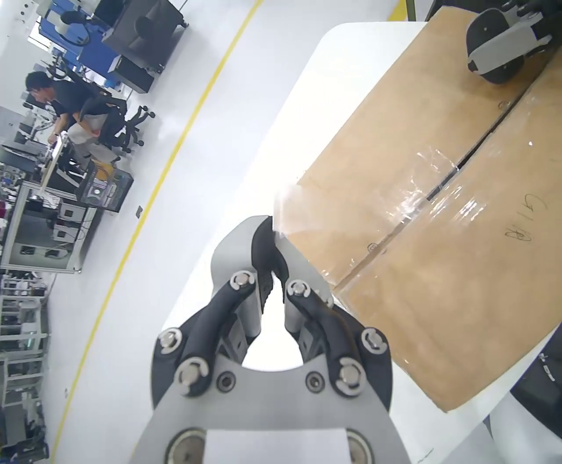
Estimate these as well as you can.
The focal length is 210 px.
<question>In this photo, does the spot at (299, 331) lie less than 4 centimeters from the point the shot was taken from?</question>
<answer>no</answer>
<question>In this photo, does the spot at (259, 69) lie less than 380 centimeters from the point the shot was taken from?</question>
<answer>yes</answer>
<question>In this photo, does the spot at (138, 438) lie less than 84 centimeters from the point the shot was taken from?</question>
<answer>no</answer>
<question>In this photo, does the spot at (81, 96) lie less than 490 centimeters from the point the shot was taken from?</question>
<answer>yes</answer>
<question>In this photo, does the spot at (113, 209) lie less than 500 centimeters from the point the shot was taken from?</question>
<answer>yes</answer>
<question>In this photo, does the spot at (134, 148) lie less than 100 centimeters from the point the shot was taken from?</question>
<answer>no</answer>
